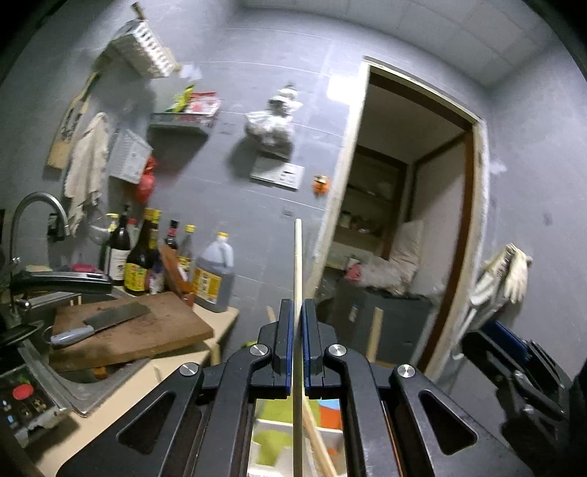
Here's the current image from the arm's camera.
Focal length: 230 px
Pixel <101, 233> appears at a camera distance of 53.3 cm.
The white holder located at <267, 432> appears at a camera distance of 16.7 cm.
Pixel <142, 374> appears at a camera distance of 27.5 cm.
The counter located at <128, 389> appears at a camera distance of 22.5 cm.
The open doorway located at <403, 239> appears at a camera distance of 171.3 cm.
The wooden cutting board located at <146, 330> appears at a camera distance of 36.8 cm.
